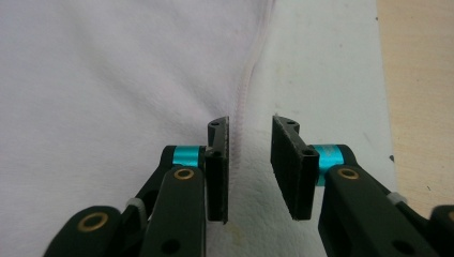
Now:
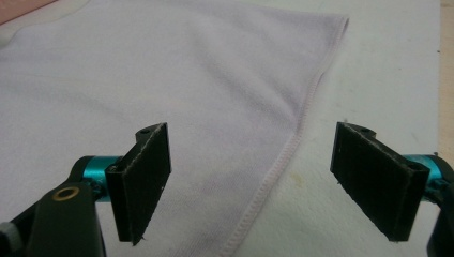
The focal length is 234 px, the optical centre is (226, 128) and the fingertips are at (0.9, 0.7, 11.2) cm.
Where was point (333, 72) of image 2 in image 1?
[267, 57]
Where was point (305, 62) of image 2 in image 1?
[231, 49]
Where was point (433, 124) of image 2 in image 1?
[384, 117]
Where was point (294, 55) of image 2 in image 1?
[217, 38]
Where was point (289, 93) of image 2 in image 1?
[215, 103]
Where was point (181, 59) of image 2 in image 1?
[57, 61]
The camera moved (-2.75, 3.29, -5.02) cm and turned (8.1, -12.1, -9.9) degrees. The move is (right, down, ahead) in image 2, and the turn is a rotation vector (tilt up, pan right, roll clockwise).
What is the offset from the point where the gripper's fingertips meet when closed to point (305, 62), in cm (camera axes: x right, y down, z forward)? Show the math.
In image 1: (231, 49)
Lens distortion: small
Corrected for the turn = (231, 49) rotated by (-8.1, 12.1, 9.9) degrees = (291, 89)
Shift in y = 89 - 62 = 27 px
Pixels from centre = 89 - 128 = -39 px
Depth = (focal length * move down - pixels from centre * move ahead) / shift = (234 * 3.29 - (-39) * (-5.02)) / 27 = (769.86 - 195.78) / 27 = 574.08 / 27 = 21.3 cm
Right of the camera = (x - centre x) * depth / focal length = (305 - 226) * 21.3 / 234 = 7.2 cm
Down from the camera = (y - centre y) * depth / focal length = (62 - 128) * 21.3 / 234 = -6.0 cm
Offset = (right, down, depth) - fingertips = (7.2, -6.0, 21.3) - (0.9, 0.7, 11.2) = (6.3, -6.7, 10.1) cm
Would closing now pinch that exact spot? no
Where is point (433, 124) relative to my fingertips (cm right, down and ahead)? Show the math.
In image 1: (384, 117)
Lens distortion: small
Corrected for the turn = (384, 117) rotated by (-8.1, 12.1, 9.9) degrees = (468, 189)
Shift in y = 189 - 124 = 65 px
Pixels from centre = 189 - 128 = 61 px
Depth = (focal length * move down - pixels from centre * move ahead) / shift = (234 * 3.29 - 61 * (-5.02)) / 65 = (769.86 - (-306.22)) / 65 = 1076.08 / 65 = 16.6 cm
Right of the camera = (x - centre x) * depth / focal length = (433 - 226) * 16.6 / 234 = 14.7 cm
Down from the camera = (y - centre y) * depth / focal length = (124 - 128) * 16.6 / 234 = -0.3 cm
Offset = (right, down, depth) - fingertips = (14.7, -0.3, 16.6) - (0.9, 0.7, 11.2) = (13.8, -1.0, 5.4) cm
Would closing now pinch that exact spot? no
